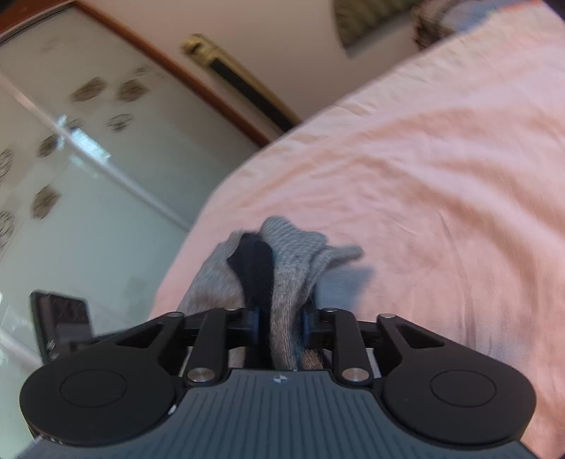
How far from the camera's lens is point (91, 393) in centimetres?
4.1

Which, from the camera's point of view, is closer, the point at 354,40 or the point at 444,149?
the point at 444,149

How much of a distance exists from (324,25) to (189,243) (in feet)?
3.62

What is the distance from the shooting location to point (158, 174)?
105.0 cm

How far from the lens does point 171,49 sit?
1.13m

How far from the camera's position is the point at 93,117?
874 mm

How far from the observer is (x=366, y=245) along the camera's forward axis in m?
0.23

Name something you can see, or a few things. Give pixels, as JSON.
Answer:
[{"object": "dark phone", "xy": [63, 321]}, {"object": "glass wardrobe door", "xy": [70, 159]}]

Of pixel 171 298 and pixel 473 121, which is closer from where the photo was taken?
pixel 473 121

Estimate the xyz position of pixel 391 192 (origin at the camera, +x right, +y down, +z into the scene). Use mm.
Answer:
(109, -45, 240)

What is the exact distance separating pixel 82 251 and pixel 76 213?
0.15m

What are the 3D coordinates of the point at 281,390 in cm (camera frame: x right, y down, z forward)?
(0.0, 3.5, 5.4)

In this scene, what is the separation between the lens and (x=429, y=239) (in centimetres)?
17.9

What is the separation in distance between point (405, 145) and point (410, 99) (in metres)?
0.10

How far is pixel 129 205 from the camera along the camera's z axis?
903 millimetres

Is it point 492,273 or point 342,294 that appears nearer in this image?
point 492,273

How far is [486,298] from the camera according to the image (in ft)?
0.39

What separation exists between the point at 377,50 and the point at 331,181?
106.4 cm
